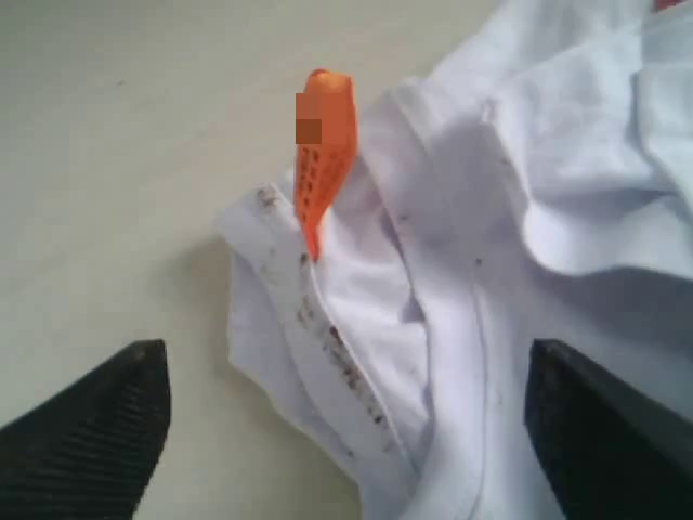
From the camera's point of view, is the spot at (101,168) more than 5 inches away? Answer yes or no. Yes
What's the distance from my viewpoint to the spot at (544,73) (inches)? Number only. 6.9
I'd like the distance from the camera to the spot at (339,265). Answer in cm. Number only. 17.9
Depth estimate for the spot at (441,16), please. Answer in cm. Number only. 20.7
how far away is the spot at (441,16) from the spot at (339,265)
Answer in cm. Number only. 10.6
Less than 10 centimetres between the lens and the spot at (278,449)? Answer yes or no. No
